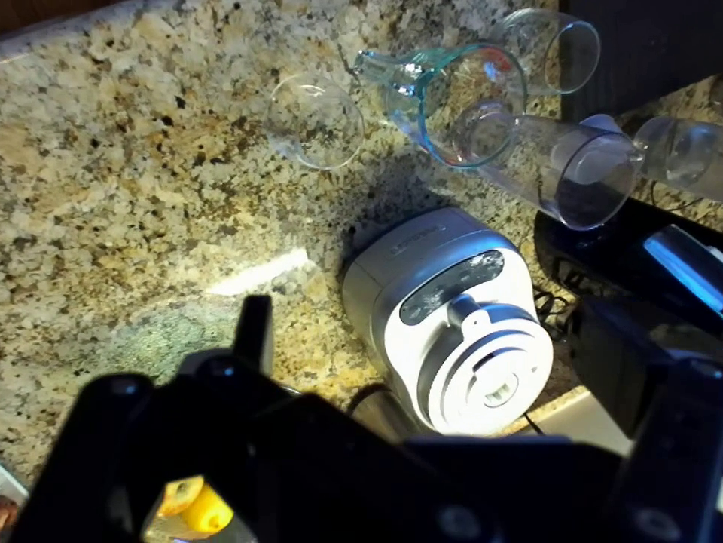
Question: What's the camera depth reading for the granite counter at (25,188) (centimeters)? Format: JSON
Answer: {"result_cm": 49.9}

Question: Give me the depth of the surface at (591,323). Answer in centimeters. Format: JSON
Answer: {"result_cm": 15.5}

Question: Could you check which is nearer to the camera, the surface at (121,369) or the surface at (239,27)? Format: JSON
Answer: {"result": "surface at (239,27)"}

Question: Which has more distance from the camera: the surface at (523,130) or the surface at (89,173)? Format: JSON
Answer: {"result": "surface at (523,130)"}

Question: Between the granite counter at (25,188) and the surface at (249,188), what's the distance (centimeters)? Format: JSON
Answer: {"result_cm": 21.8}

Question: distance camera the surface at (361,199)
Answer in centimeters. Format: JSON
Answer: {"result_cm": 66.9}

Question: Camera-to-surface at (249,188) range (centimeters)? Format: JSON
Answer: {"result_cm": 59.9}

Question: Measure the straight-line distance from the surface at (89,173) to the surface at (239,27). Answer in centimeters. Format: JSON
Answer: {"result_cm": 20.3}

